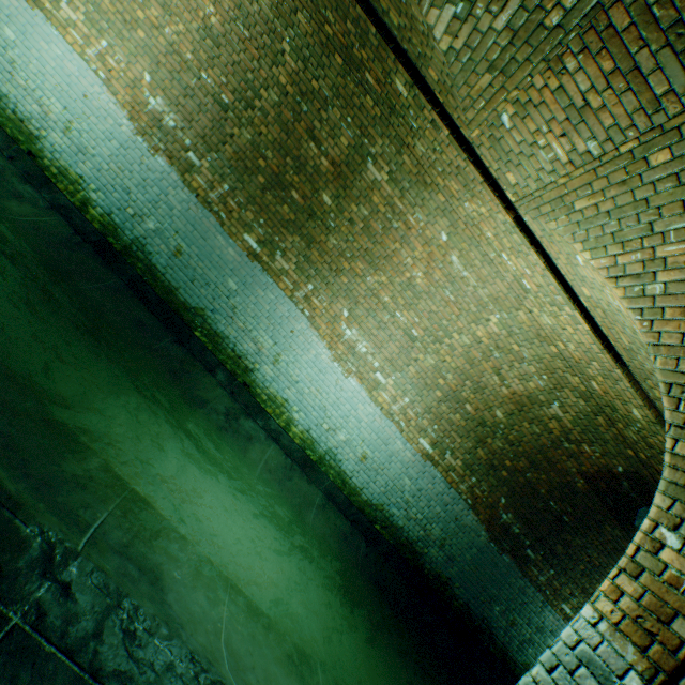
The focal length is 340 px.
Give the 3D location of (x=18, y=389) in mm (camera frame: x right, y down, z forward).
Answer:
(-2596, 373, 2746)

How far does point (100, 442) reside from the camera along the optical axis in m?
3.27

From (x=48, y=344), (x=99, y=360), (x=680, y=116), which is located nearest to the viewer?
(x=680, y=116)

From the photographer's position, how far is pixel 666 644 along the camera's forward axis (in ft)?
5.69

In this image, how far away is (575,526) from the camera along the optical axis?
275 inches

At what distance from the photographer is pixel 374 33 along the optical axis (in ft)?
11.7

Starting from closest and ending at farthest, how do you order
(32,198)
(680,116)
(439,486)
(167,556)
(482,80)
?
(680,116)
(167,556)
(482,80)
(32,198)
(439,486)

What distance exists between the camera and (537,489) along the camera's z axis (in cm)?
688

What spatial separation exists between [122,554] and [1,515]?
3.08 feet

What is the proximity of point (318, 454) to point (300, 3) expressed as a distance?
6.71 m

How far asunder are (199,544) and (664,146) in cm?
502

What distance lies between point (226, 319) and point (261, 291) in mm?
793

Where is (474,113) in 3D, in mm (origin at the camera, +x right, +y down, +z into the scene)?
(1300, -2247, 3367)

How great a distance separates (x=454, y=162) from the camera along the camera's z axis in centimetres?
394

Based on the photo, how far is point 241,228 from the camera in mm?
5969

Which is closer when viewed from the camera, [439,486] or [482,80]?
[482,80]

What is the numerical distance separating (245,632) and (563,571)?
24.7ft

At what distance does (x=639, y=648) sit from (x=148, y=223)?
285 inches

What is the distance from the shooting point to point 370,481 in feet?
21.8

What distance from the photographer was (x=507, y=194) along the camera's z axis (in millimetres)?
3797

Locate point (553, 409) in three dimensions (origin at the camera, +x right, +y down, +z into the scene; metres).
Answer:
(3.65, 1.16, 5.92)

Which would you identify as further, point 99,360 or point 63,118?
point 63,118

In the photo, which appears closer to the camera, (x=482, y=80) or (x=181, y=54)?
(x=482, y=80)
